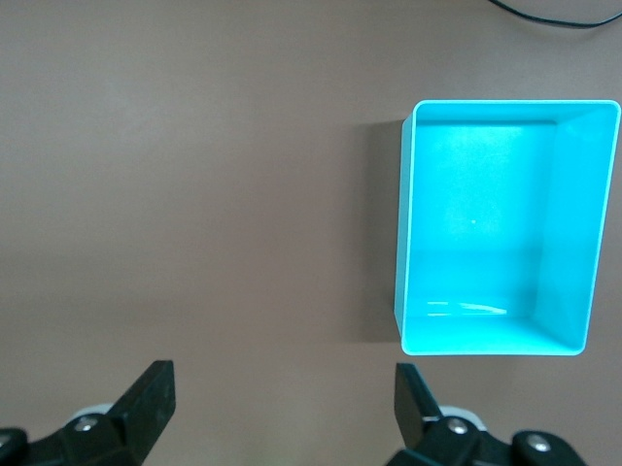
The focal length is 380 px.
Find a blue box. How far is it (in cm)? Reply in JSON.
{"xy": [572, 244], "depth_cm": 50.3}
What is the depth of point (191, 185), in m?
0.554
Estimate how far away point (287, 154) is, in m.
0.544
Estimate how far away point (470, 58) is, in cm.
51.6
